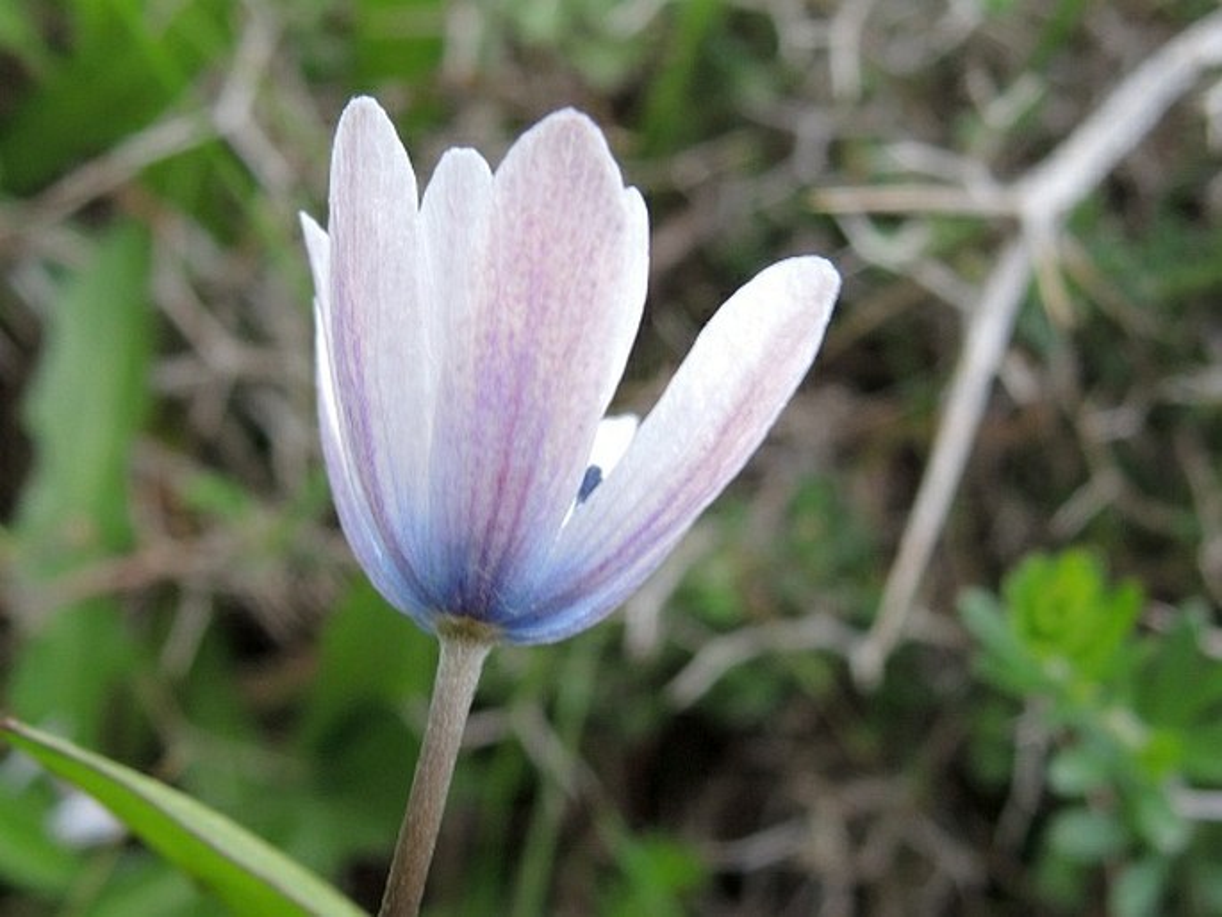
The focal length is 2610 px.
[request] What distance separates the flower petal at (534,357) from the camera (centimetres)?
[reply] about 10.4cm
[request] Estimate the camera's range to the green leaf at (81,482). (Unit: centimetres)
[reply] about 21.8cm
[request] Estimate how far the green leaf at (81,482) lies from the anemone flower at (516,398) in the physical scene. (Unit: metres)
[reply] about 0.120m
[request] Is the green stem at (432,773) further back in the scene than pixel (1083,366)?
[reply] no
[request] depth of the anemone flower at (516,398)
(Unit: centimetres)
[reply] about 10.5cm
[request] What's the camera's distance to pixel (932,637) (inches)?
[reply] about 8.6in
